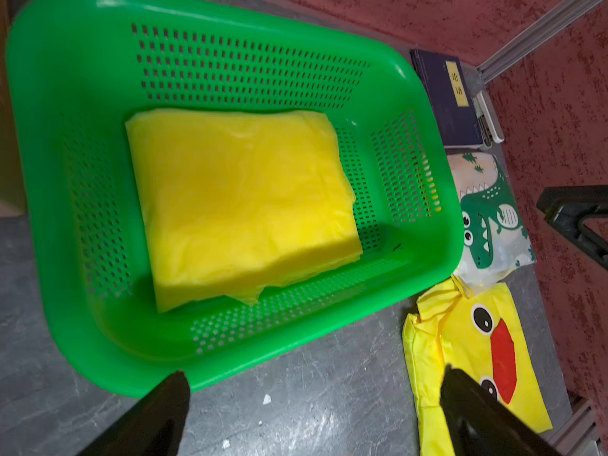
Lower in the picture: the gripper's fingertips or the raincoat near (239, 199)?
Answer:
In the picture, the gripper's fingertips appear lower than the raincoat near (239, 199).
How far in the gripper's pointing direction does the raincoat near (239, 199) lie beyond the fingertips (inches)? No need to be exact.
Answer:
In the gripper's forward direction, the gap from the tips to the raincoat near (239, 199) measures 8 in.
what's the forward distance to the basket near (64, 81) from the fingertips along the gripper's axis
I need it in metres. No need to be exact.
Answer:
Counting only the direction the gripper points, the basket near (64, 81) is ahead of the jaw tips by 0.14 m.
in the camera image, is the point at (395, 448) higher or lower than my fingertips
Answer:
In the camera image, the point at (395, 448) appears lower than the fingertips.
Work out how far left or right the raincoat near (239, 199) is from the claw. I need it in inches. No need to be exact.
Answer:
Lining my fingers up with the raincoat near (239, 199) takes a sideways move of 3 in to the left.
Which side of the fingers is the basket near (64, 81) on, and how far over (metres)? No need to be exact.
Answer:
Lining my fingers up with the basket near (64, 81) takes a sideways move of 0.17 m to the left.
